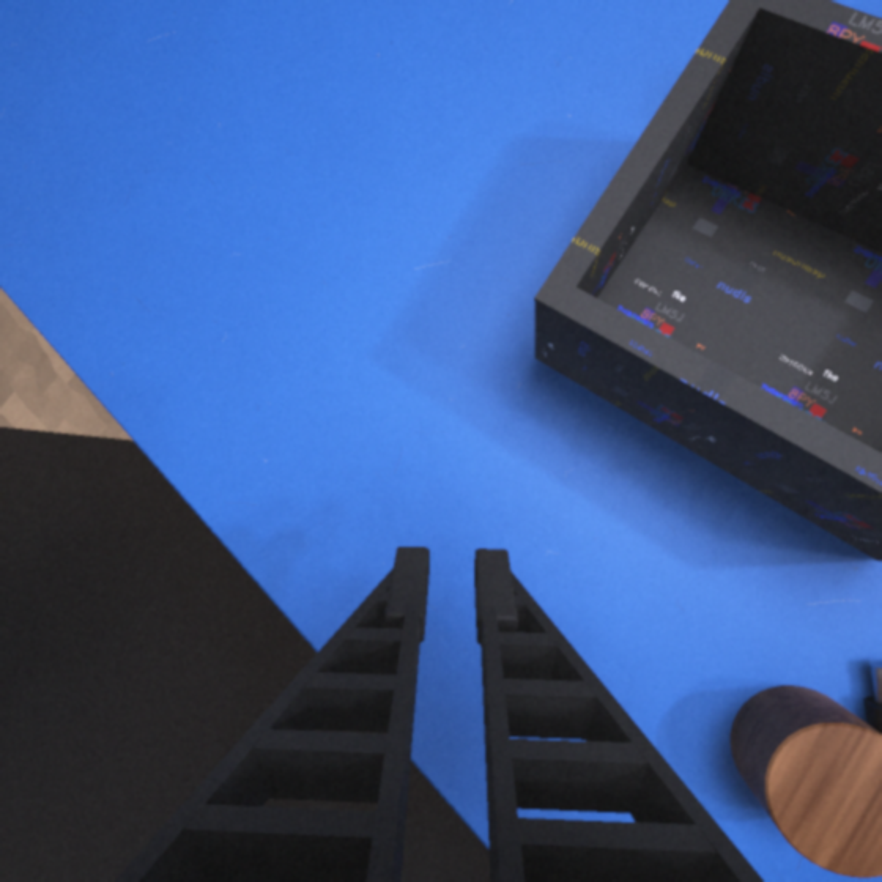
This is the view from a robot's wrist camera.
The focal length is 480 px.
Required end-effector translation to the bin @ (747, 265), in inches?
Approximately 4.2 inches to the right, 2.1 inches up and 4.1 inches forward.
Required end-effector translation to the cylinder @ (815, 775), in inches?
Approximately 4.2 inches to the right, 2.9 inches down and 0.1 inches back.
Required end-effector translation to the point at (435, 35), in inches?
Approximately 0.4 inches to the left, 5.5 inches up and 7.3 inches forward.
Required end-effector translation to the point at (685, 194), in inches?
Approximately 3.4 inches to the right, 3.0 inches up and 4.8 inches forward.
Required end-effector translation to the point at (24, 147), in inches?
Approximately 9.1 inches to the left, 3.9 inches up and 8.0 inches forward.
